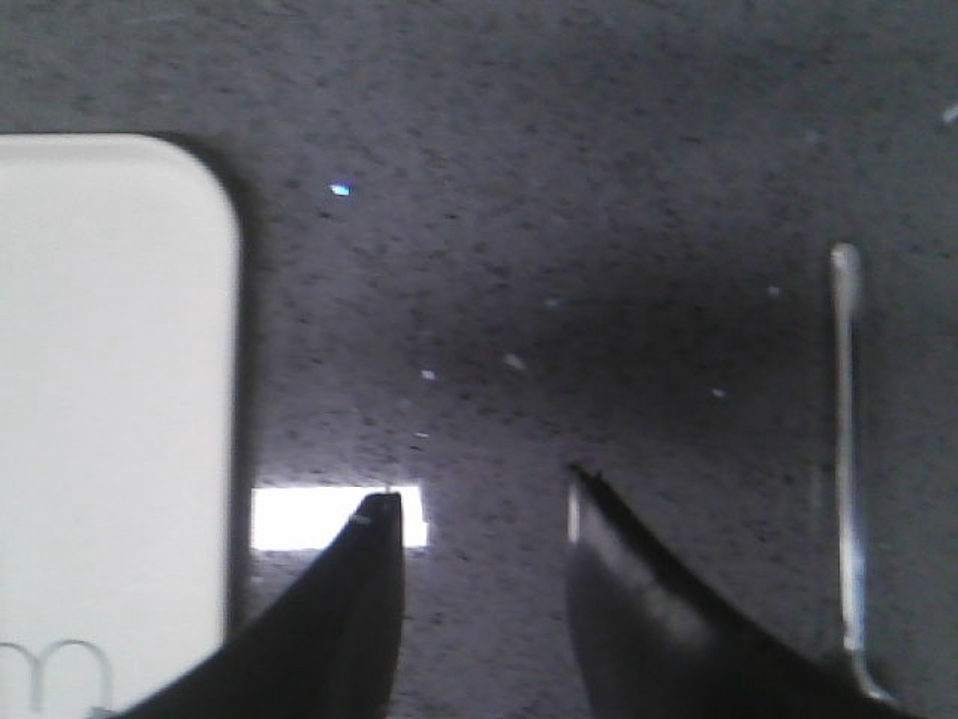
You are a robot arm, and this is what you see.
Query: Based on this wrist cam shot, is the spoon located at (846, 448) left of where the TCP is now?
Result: no
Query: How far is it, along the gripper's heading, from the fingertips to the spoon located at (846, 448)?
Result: roughly 0.118 m
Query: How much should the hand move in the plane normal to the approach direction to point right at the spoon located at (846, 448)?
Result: right: 0.118 m / down: 0.047 m
